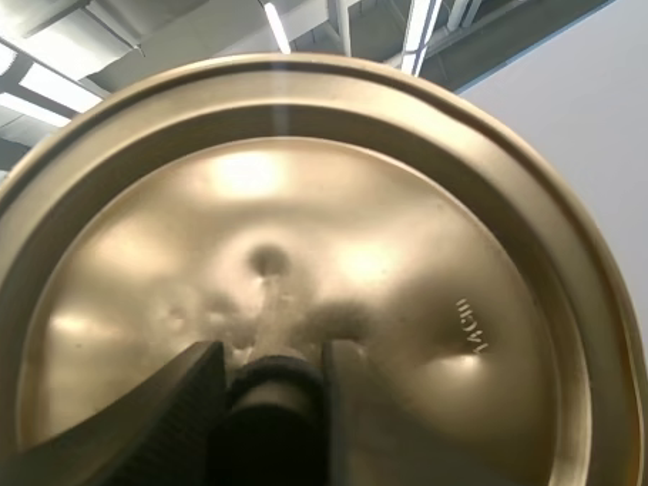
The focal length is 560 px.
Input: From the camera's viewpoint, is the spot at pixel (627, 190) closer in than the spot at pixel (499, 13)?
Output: Yep
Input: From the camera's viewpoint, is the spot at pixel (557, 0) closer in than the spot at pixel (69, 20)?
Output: Nope
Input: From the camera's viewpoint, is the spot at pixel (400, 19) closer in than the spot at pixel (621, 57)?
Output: Nope
